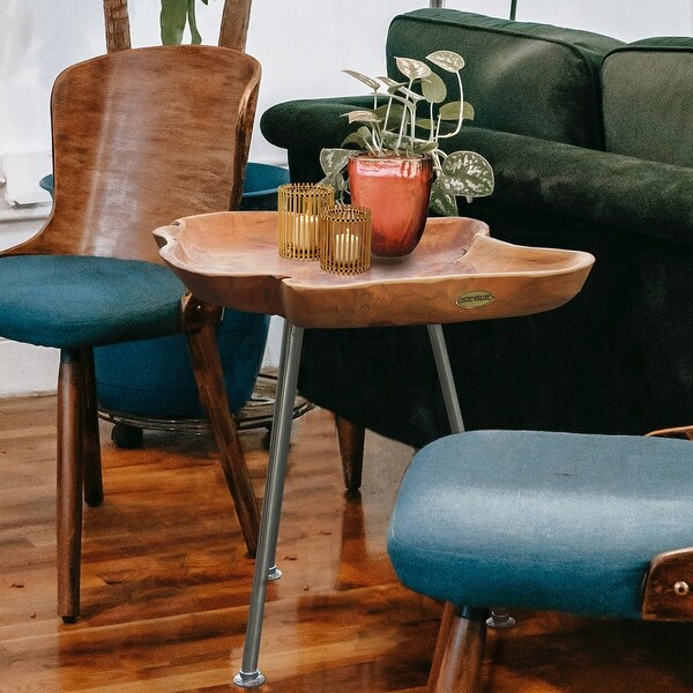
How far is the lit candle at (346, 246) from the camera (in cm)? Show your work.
Endpoints: (347, 227), (347, 264)
True span ≈ 4.8 cm
Span in pixels = 264 - 227 = 37 px
Focal length ≈ 2460 px
Depth = focal length * true span / span in pixels = 2460 * 4.8 / 37 = 319.1 cm
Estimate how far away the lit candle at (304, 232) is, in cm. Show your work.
Endpoints: (306, 214), (306, 251)
True span ≈ 4.9 cm
Span in pixels = 251 - 214 = 37 px
Depth = focal length * true span / span in pixels = 2460 * 4.9 / 37 = 325.8 cm
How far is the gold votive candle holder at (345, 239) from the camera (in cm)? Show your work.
Endpoints: (345, 204), (345, 274)
True span ≈ 9.1 cm
Span in pixels = 274 - 204 = 70 px
Depth = focal length * true span / span in pixels = 2460 * 9.1 / 70 = 319.8 cm
